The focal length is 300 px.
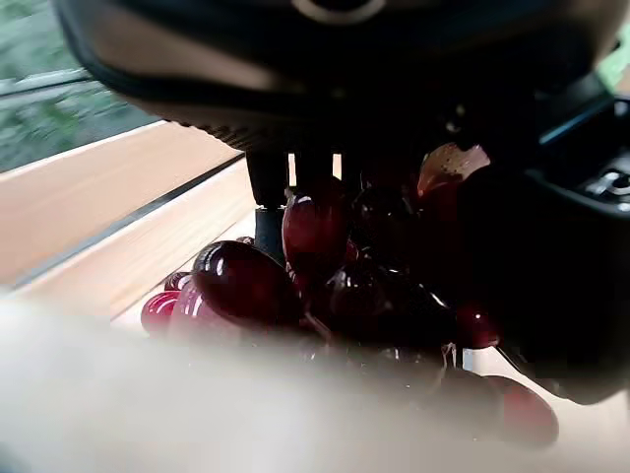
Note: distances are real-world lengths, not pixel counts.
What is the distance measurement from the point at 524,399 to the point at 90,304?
0.988 feet

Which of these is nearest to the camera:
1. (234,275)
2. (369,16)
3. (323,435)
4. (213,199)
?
(369,16)

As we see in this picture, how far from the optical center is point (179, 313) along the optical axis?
0.243ft

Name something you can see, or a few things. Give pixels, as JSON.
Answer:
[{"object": "red grapes", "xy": [325, 286]}]

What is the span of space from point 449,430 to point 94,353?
0.152 metres

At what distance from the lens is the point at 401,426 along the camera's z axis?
75 millimetres

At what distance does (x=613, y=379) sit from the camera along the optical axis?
6.3 centimetres

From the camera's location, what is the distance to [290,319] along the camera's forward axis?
72 mm

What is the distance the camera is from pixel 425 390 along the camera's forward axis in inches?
2.83

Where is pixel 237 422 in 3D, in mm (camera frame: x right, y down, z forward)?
(-29, 55, 93)

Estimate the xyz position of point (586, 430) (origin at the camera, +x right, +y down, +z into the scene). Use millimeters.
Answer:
(103, 74, 117)

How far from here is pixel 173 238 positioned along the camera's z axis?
0.305m

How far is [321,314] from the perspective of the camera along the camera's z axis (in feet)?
0.238

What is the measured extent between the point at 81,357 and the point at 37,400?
0.075ft

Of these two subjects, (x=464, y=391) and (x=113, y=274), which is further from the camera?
(x=113, y=274)

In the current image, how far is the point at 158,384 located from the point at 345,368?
0.082 meters

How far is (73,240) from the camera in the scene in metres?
0.243

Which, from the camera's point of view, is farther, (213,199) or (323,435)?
(213,199)
